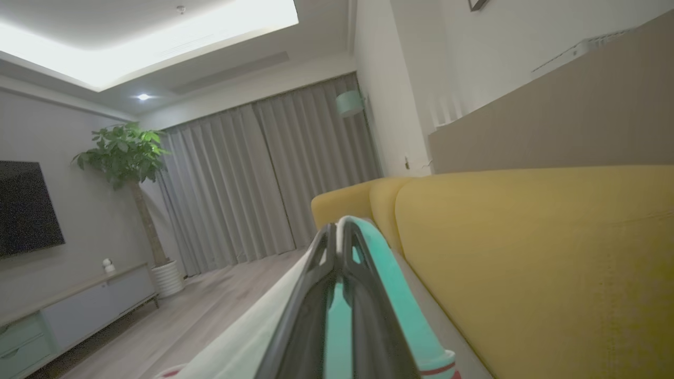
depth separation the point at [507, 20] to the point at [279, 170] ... 8.7 feet
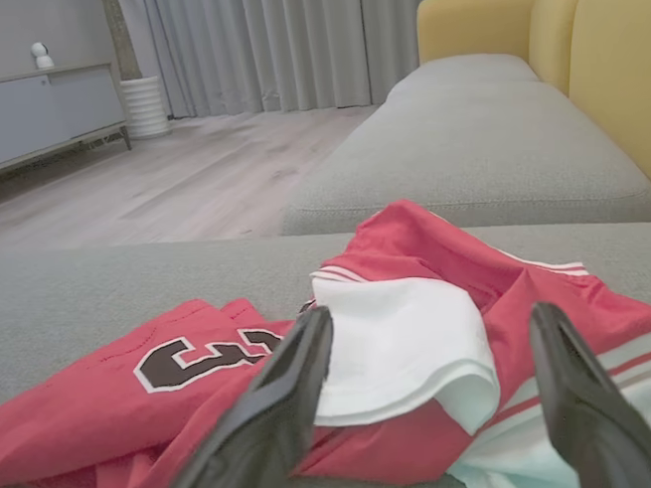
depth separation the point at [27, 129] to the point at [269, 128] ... 2.8 feet
